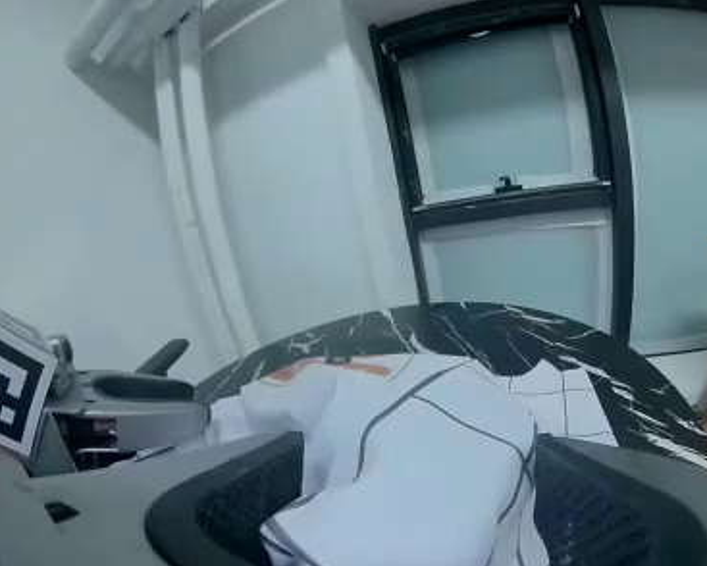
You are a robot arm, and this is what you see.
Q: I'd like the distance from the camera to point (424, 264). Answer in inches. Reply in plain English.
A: The range from the camera to point (424, 264) is 51.5 in.
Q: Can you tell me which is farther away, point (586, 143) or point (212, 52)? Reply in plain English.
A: Of point (586, 143) and point (212, 52), the more remote from the camera is point (212, 52).
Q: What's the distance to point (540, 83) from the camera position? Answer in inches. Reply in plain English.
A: Point (540, 83) lies at roughly 34.7 in from the camera.
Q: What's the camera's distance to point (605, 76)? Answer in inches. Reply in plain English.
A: The z-distance from the camera to point (605, 76) is 27.1 in.
